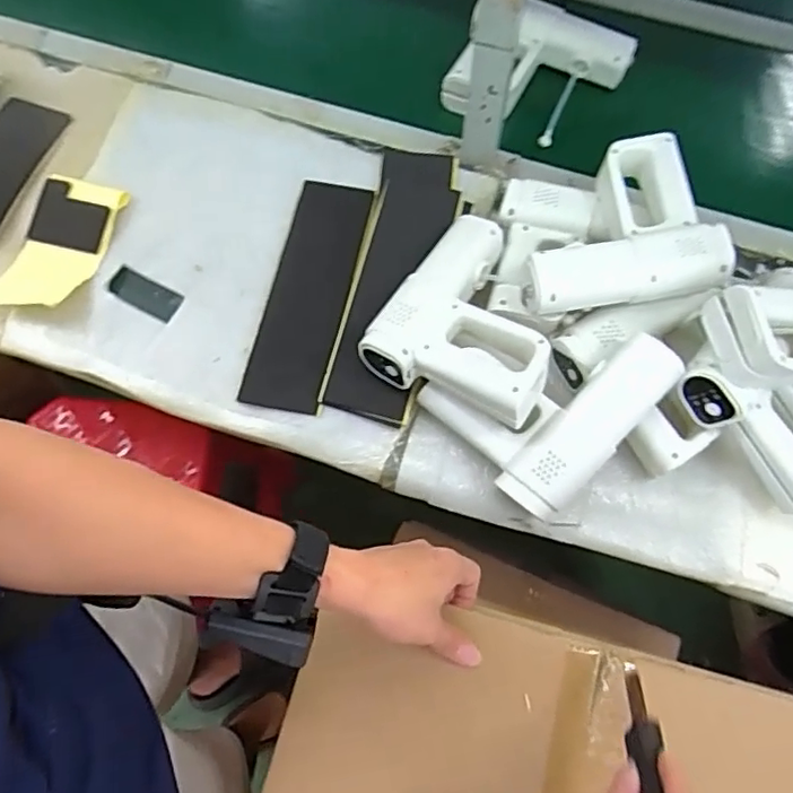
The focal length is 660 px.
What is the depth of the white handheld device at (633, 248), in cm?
71.6
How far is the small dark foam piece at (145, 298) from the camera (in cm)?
78.4
